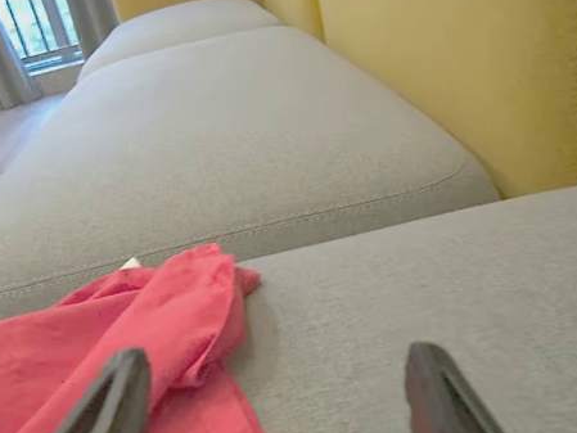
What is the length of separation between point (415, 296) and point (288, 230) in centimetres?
24.1

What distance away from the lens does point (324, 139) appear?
2.079 feet

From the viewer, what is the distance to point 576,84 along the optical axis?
0.516 m

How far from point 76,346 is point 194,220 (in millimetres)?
285

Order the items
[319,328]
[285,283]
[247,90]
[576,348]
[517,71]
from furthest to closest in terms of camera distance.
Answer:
1. [247,90]
2. [517,71]
3. [285,283]
4. [319,328]
5. [576,348]

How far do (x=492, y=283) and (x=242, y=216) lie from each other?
0.918 feet

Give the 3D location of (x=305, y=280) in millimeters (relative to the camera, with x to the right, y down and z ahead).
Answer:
(9, 36, 352)

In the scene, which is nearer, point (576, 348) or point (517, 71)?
point (576, 348)

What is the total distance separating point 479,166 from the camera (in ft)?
1.974

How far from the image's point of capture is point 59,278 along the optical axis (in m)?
0.534

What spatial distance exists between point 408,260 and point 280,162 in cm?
27.3

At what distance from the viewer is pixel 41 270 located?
54.0cm

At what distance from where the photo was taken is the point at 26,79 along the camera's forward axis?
11.366ft

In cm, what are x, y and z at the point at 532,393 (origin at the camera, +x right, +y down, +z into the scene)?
(9.1, 6.6, 23.0)

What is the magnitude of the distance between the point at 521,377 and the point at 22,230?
0.482 metres

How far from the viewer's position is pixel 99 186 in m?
0.627

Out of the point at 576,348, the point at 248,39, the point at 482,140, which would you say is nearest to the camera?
the point at 576,348

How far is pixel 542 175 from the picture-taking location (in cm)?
56.3

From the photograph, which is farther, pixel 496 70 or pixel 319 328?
pixel 496 70

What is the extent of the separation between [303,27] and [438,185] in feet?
3.804

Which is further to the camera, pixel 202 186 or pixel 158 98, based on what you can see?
pixel 158 98

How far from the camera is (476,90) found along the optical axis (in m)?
0.643

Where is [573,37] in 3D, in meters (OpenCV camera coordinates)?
(0.214, -0.132, 0.505)
